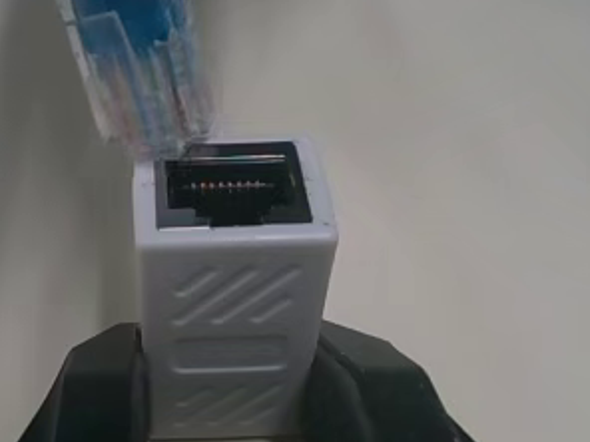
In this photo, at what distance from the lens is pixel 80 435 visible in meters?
0.067

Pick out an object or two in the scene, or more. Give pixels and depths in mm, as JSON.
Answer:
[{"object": "tiny white boxy plastic coupler", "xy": [234, 285], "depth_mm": 80}]

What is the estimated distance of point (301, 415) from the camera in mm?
93

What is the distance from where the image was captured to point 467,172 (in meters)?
0.138

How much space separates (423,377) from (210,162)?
31 mm

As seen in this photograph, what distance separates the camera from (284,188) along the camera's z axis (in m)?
0.085

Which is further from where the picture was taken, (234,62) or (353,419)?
(234,62)

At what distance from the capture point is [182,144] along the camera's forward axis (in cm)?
8.4

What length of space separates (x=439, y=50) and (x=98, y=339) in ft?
0.325

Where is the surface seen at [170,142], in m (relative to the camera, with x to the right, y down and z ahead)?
(-0.013, -0.008, 0.083)

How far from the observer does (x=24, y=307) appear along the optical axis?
4.26 inches

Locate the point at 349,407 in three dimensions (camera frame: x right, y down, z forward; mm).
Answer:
(5, 18, 76)

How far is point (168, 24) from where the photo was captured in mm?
78

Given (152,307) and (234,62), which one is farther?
(234,62)

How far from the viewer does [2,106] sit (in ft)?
0.449

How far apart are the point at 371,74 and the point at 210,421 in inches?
3.24

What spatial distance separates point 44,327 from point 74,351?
0.082 feet
